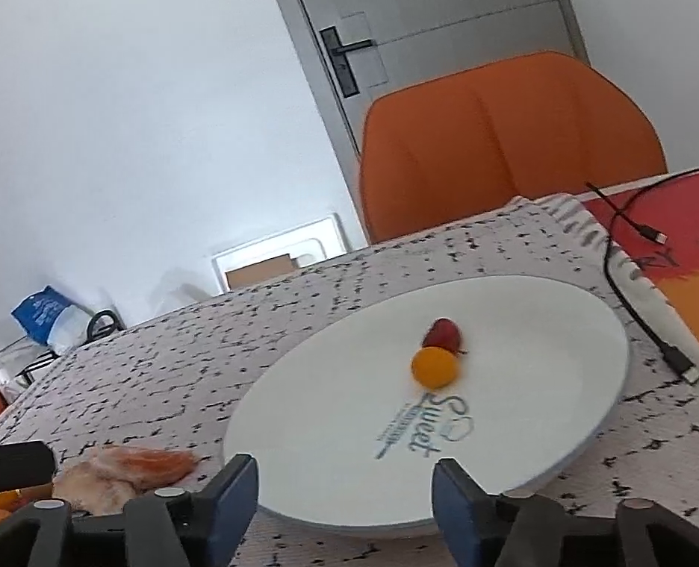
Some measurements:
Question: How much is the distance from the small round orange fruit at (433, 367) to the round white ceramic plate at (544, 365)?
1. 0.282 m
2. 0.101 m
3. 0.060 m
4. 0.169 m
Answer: 3

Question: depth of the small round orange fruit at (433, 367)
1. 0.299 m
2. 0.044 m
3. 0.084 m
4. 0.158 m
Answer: 1

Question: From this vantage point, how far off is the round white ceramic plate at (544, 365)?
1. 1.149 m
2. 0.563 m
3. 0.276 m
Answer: 3

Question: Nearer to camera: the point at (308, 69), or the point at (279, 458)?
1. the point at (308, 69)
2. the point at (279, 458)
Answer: 2

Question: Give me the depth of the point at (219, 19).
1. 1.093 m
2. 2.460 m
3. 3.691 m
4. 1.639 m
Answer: 4

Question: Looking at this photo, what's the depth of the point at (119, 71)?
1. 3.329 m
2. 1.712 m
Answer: 2

